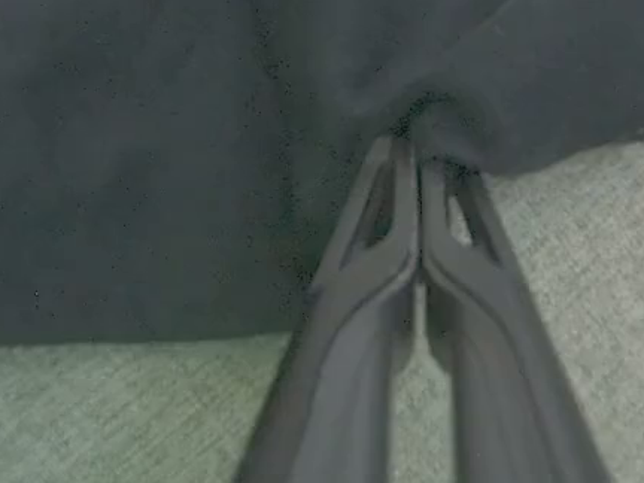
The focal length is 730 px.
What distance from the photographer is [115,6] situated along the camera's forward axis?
128 millimetres

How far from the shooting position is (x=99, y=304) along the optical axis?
0.446 feet

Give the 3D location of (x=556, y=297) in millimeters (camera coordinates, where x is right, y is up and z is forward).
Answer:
(42, -10, 132)

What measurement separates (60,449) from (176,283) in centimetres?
3.1

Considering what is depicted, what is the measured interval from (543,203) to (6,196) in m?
0.09

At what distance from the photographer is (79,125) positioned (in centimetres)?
13.0

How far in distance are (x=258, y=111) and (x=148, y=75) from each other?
0.068ft

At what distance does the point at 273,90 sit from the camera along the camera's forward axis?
137 millimetres

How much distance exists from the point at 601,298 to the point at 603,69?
0.04 metres

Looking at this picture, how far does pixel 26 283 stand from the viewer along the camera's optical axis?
0.13 meters

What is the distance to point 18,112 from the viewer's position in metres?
0.13

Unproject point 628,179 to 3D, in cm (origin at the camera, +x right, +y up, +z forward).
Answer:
(5.8, 1.1, 13.5)

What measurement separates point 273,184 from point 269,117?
13mm

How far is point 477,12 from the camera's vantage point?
0.13 meters

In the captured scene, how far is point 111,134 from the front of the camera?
132mm

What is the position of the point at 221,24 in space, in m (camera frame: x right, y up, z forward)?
(-0.019, 0.041, 0.135)

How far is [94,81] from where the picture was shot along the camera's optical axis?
0.13 m

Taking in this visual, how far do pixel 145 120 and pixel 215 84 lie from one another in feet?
0.05
